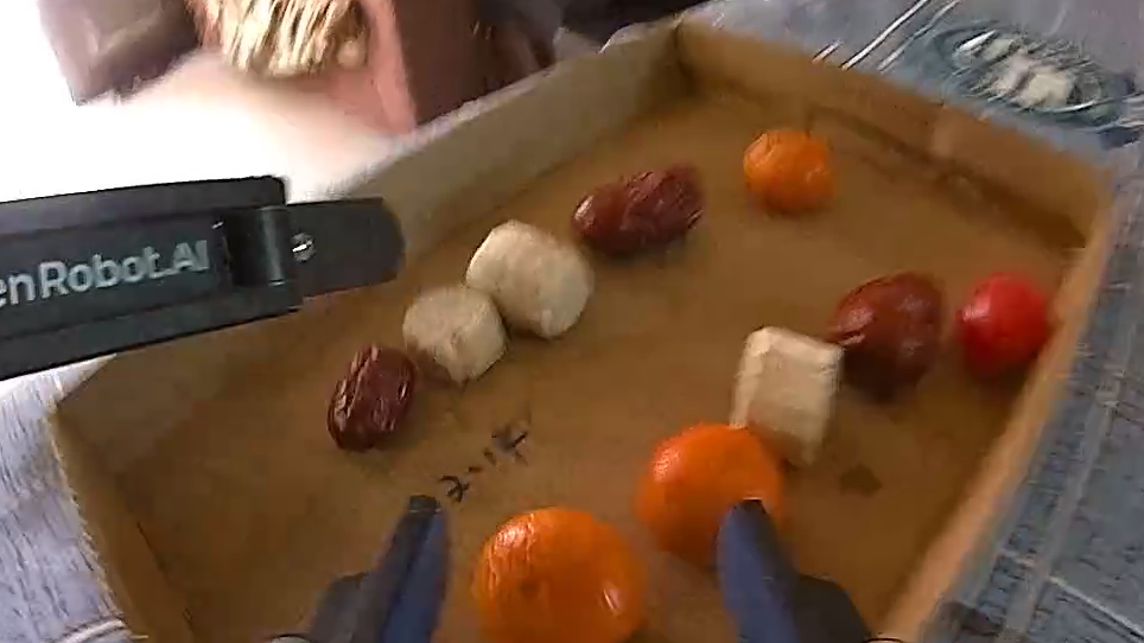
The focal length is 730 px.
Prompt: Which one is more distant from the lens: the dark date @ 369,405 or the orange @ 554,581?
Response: The dark date

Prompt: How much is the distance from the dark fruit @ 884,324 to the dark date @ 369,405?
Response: ~14.2 centimetres

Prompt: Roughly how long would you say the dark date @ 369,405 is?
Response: ~3.1 centimetres

